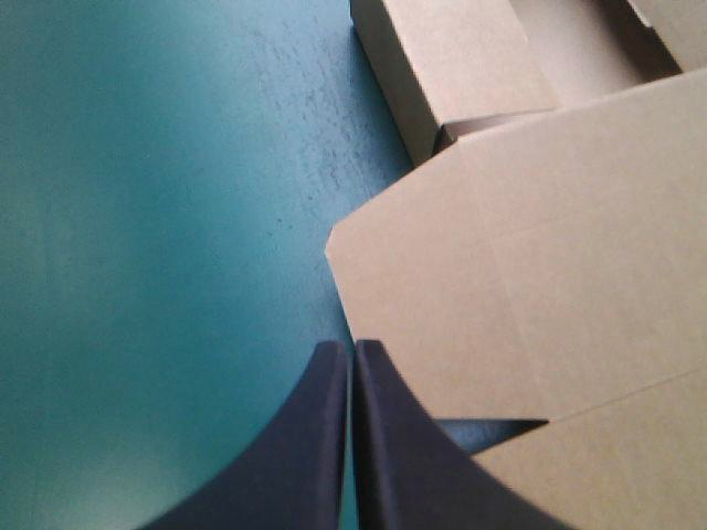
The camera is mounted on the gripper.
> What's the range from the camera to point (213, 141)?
Maybe 44.7 centimetres.
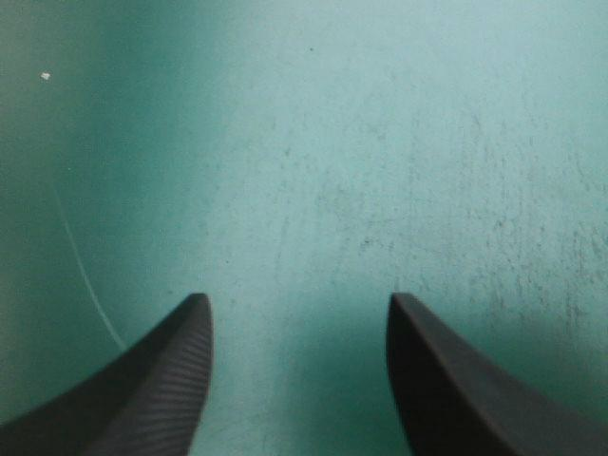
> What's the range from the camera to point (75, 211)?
Maybe 26.1 centimetres.
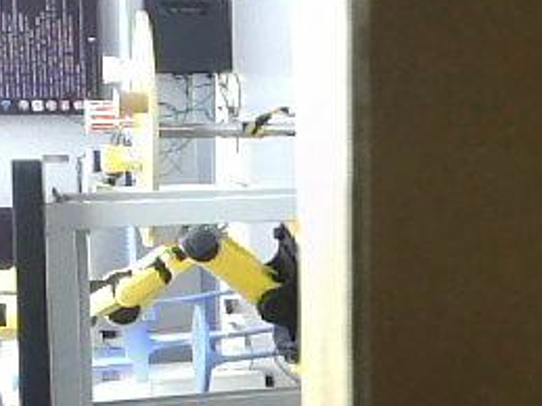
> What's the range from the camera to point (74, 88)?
Maybe 563.0 centimetres.
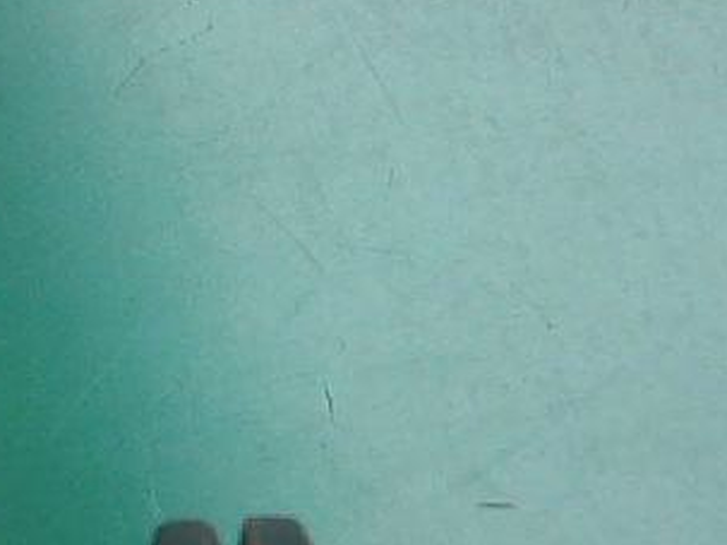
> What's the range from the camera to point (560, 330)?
Maybe 32.5 centimetres.
